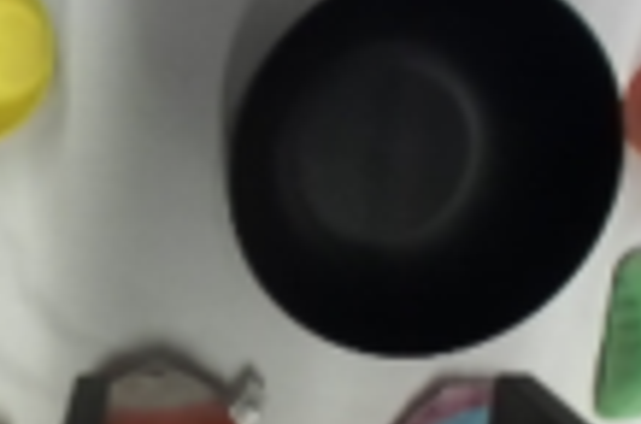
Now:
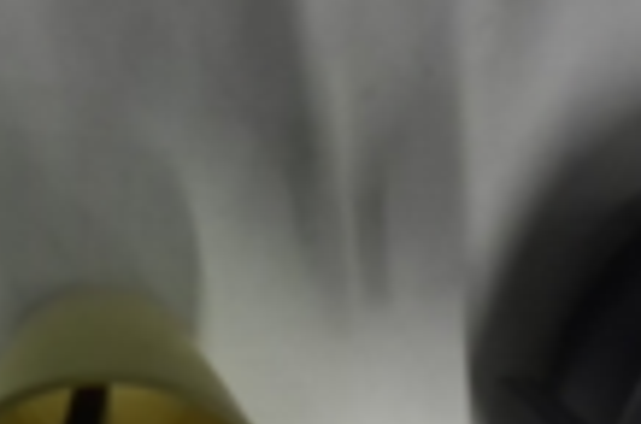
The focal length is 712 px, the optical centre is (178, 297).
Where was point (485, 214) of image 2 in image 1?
[246, 7]
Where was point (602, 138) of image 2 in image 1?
out of view
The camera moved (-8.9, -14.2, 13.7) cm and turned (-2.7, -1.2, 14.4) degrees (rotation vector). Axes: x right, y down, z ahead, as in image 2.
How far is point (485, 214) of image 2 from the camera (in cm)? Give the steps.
In image 1: (246, 7)
Lens distortion: small
With the camera's turn undone = (246, 7) rotated by (2.7, 1.2, -14.4) degrees = (182, -43)
Disparity in x = 182 - 485 = -303 px
Pixels from centre = 182 - 178 = 4 px
Depth = (focal length * move right - pixels from centre * move ahead) / disparity = (712 * (-8.9) - 4 * 13.7) / (-303) = (-6336.8 - 54.8) / (-303) = -6391.6 / (-303) = 21.1 cm
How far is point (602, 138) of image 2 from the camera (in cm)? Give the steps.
In image 1: out of view, so can't triangulate
Depth: about 20.5 cm
